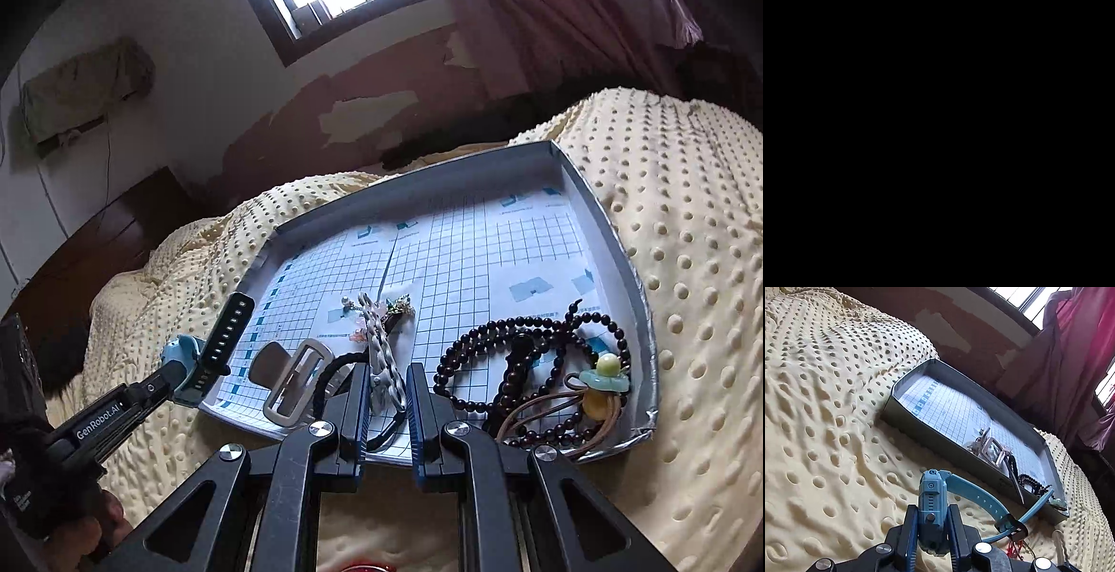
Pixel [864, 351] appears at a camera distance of 11.2 inches.
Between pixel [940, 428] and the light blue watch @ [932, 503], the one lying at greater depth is pixel [940, 428].
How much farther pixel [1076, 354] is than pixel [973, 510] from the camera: 29.1 inches.
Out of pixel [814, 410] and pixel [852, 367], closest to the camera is pixel [814, 410].
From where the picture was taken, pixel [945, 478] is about 5.3 inches away.
